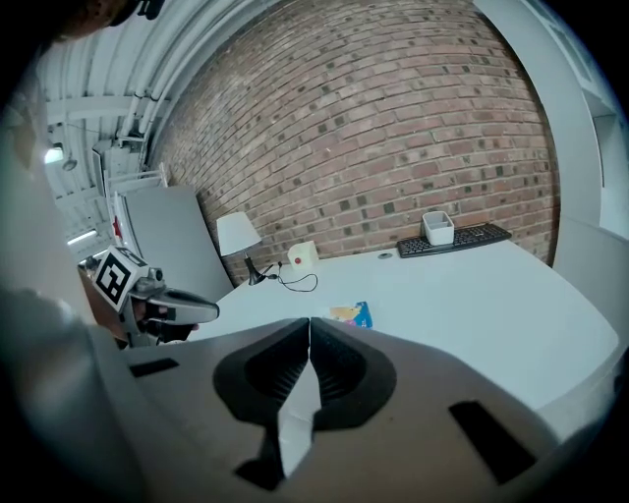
How far does the spot at pixel 332,331 lie from the point of view of this shot (cm)? approx. 8 centimetres
Give an estimate of the distance between the spot at pixel 392,281 and the spot at pixel 338,133. Report lengths in cm. approx. 61 centimetres
depth of the spot at pixel 195,311
Report lengths in cm. approx. 17 centimetres
Between the spot at pixel 378,260 and the spot at pixel 392,281, which is at greater depth? the spot at pixel 378,260
